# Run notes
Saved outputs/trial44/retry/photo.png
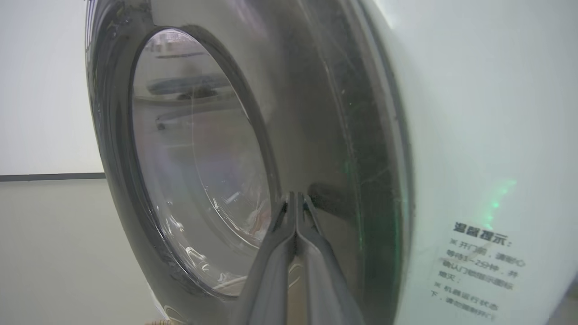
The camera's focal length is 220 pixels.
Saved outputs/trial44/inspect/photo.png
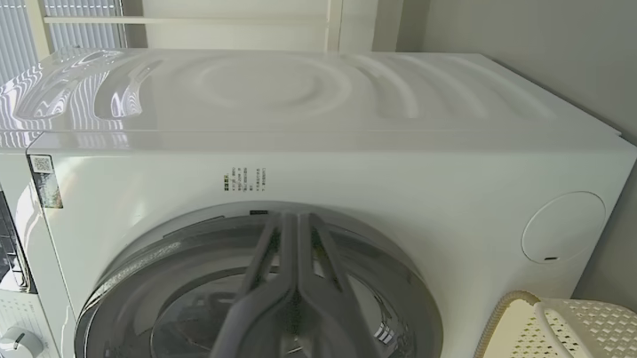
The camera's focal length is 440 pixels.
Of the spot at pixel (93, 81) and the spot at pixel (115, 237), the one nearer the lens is the spot at pixel (115, 237).
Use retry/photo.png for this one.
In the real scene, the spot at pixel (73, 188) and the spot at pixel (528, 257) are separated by 153.5 cm, point to point.
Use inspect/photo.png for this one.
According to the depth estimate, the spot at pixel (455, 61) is 71.6 cm from the camera.
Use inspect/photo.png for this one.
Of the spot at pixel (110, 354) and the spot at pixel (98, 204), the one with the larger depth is the spot at pixel (110, 354).
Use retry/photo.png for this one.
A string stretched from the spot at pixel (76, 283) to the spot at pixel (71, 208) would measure 50.2 cm.
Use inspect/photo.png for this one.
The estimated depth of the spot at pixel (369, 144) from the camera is 46.2 cm.
